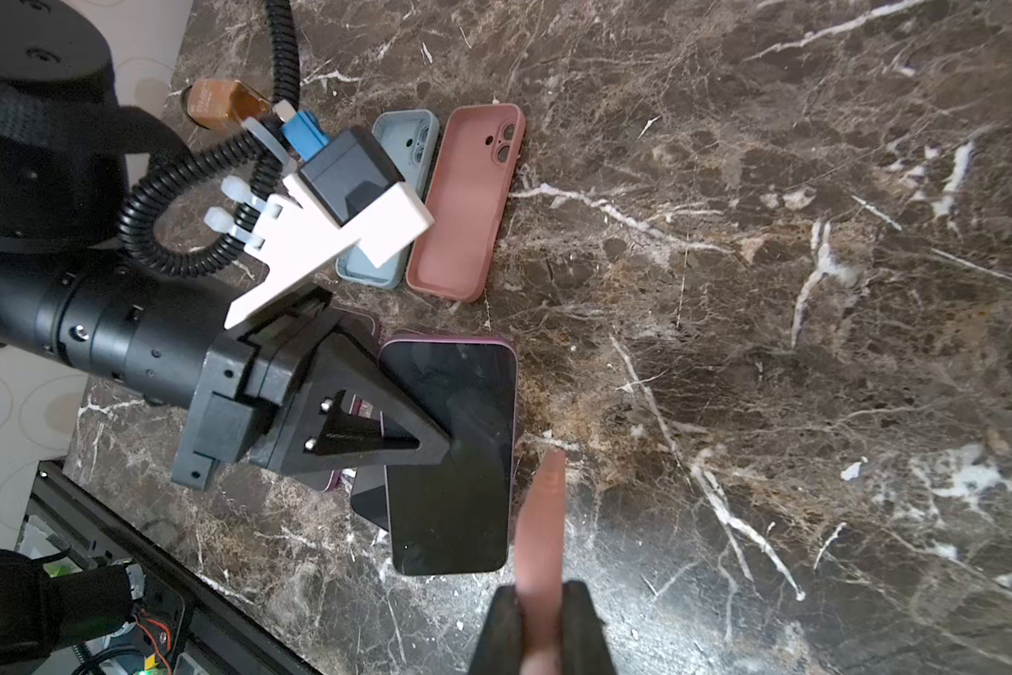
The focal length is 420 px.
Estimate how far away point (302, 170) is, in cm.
16.3
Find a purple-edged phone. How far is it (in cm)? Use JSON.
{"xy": [458, 376], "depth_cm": 21.6}
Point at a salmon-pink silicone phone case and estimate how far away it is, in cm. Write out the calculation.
Location: (483, 133)
Opposite edges: (441, 296), (490, 105)
Apparent size = √((490 - 441)² + (296 - 105)²) = 197 px
Physical size ≈ 15.4 cm
Distance from the camera = focal length · physical size / apparent size = 420 · 15.4 / 197 = 32.8 cm
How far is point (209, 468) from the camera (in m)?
0.165
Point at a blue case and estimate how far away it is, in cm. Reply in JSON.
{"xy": [404, 130], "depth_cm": 38.3}
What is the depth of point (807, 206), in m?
0.244
